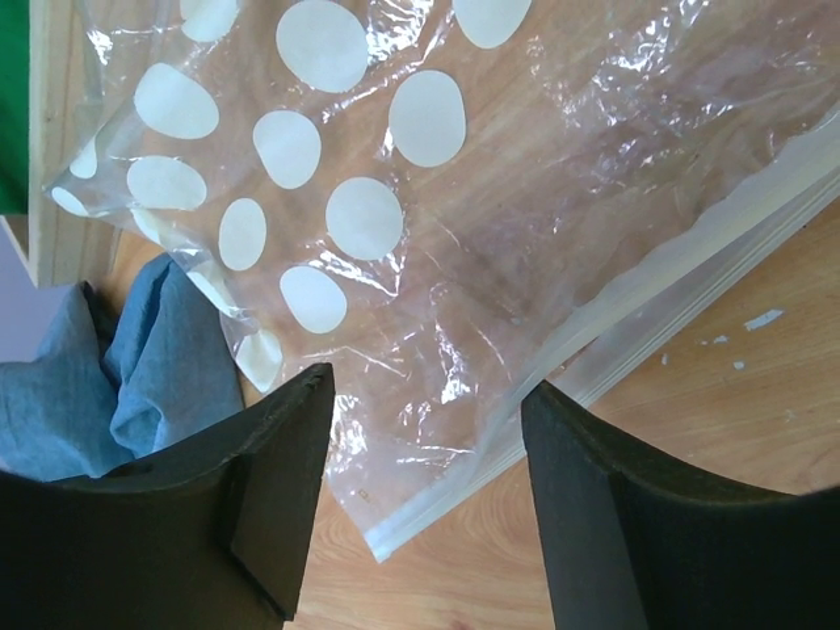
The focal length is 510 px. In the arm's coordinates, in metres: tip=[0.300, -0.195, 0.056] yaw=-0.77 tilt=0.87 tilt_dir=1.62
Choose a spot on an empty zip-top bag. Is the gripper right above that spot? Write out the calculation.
Empty zip-top bag: pixel (524, 223)
Going straight down, the gripper lands at: (493, 351)
Gap right in the picture ≈ 0.008 m
Gap up in the picture ≈ 0.044 m
Picture right, in the arm's axes = (cos(yaw), sin(yaw)) = (cos(-0.77), sin(-0.77)) = (0.718, -0.696)
Picture up, in the arm's axes = (-sin(yaw), cos(yaw)) = (0.696, 0.718)
Move = gap right × picture right + gap up × picture up = 0.008 × (0.718, -0.696) + 0.044 × (0.696, 0.718) = (0.036, 0.026) m
Target = tip + move = (0.300, -0.195) + (0.036, 0.026) = (0.336, -0.169) m
Distance to move = √(0.036² + 0.026²) = 0.044 m
Lined up (within 0.02 m)? 0.044 ≥ 0.02, so no
